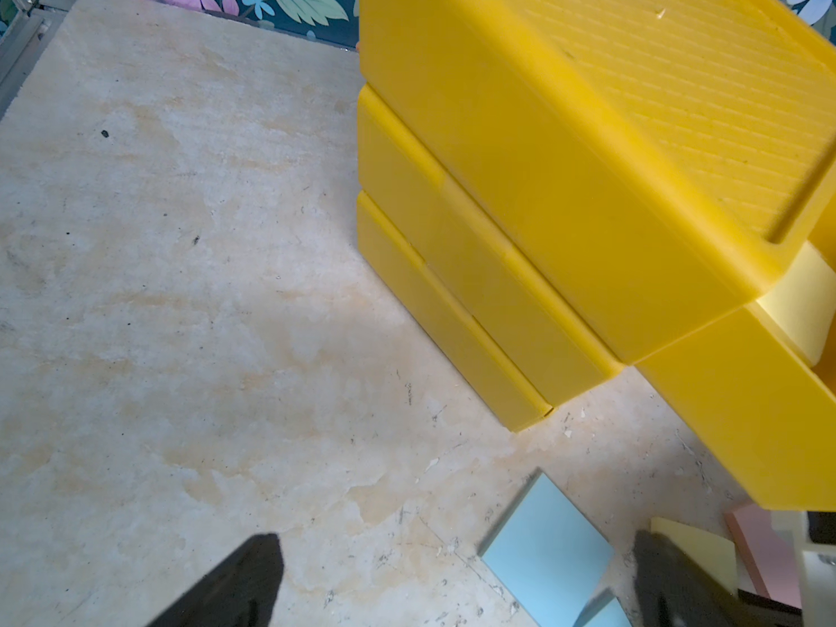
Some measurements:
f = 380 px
Would moving the gripper right in the camera's view bring it closer to the light blue sticky note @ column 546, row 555?
Answer: yes
If you kept only the pixel columns with index below width / 2, would the light blue sticky note still be visible?
Answer: no
